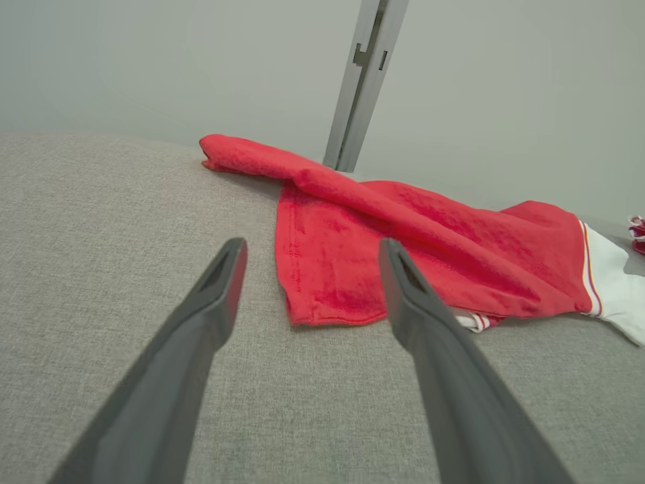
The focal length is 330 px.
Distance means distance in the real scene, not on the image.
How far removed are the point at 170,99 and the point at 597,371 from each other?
725 millimetres

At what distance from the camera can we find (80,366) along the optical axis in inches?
6.54

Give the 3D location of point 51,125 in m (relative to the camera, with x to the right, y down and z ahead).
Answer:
(-0.543, -0.234, 0.597)

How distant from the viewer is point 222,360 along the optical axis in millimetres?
188

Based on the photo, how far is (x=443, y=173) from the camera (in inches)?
31.44

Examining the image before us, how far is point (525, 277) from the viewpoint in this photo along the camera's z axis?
0.262 m

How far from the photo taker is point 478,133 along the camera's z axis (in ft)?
2.451

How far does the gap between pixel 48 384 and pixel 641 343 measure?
430mm

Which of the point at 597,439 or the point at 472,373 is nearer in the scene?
the point at 472,373

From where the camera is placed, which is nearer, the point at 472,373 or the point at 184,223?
the point at 472,373

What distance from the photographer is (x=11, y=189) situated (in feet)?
0.846

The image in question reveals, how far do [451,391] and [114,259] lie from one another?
9.27 inches

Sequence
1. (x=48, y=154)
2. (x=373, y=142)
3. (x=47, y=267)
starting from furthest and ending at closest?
(x=373, y=142)
(x=48, y=154)
(x=47, y=267)

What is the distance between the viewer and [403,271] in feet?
0.303

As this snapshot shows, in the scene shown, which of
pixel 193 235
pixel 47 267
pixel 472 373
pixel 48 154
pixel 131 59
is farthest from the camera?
pixel 131 59

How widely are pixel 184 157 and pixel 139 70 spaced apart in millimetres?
342

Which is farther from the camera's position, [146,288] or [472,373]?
[146,288]

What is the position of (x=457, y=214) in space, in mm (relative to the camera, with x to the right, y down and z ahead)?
(134, -28, 331)

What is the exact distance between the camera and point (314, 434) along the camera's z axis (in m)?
0.172

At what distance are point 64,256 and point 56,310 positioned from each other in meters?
0.049

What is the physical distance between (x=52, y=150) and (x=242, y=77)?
382 millimetres

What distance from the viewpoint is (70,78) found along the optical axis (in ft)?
1.823

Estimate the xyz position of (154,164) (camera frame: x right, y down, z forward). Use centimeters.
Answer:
(-18.5, -8.6, 34.5)
